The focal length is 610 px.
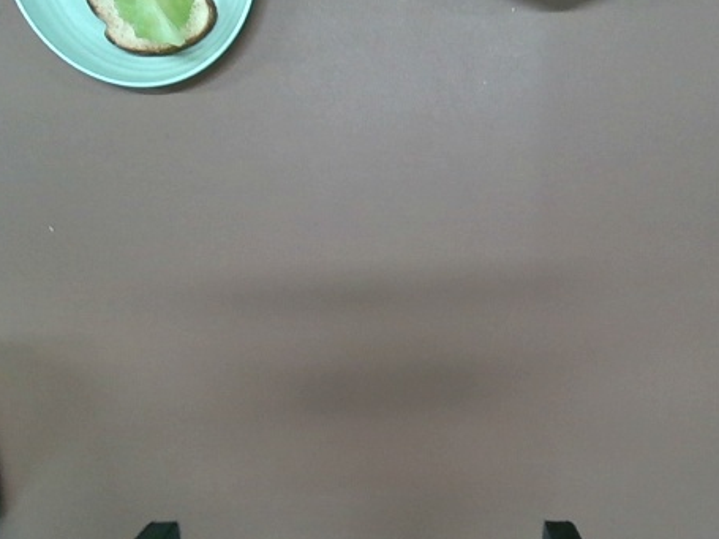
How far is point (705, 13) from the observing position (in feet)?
1.62

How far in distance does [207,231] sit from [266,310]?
0.09 meters

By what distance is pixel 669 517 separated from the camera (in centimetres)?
57.9

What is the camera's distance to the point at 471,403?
571 millimetres

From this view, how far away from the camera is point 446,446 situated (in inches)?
22.88

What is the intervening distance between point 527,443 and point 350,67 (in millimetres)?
380

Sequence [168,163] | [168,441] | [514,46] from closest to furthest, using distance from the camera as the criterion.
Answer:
[514,46] → [168,163] → [168,441]

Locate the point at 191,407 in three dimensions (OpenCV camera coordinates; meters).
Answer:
(-0.160, 0.133, 0.593)

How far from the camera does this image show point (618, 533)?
23.05 inches

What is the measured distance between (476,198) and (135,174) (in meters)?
0.30

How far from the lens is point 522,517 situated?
0.59m

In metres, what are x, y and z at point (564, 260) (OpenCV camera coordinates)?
(0.184, -0.008, 0.539)

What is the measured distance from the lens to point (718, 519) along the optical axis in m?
0.57

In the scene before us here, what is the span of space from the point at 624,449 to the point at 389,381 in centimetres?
23.9

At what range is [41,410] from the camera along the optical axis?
0.61 m

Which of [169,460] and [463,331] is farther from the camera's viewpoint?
[169,460]

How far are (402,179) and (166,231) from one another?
8.48 inches

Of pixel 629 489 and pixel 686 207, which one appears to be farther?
pixel 629 489

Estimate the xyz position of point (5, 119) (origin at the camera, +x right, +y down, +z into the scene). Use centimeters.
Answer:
(-30.4, -12.9, 55.5)

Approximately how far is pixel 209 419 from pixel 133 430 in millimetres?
77

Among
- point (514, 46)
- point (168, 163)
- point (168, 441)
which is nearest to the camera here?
point (514, 46)

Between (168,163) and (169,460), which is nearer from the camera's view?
(168,163)

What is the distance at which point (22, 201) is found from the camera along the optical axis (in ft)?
1.86
